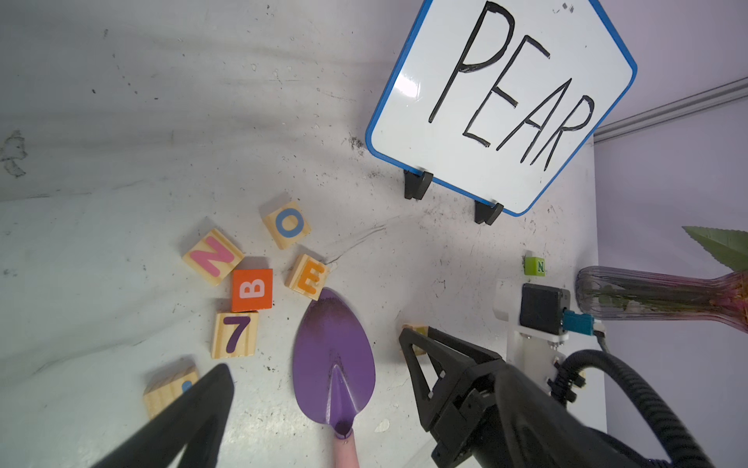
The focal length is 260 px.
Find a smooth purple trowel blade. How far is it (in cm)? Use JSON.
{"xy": [333, 358], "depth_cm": 22.5}
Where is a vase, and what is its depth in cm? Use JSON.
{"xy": [616, 295], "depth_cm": 50.8}
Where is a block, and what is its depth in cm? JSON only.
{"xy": [214, 257], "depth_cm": 19.3}
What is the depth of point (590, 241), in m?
0.626
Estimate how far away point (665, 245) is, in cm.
60.1
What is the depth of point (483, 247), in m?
0.394
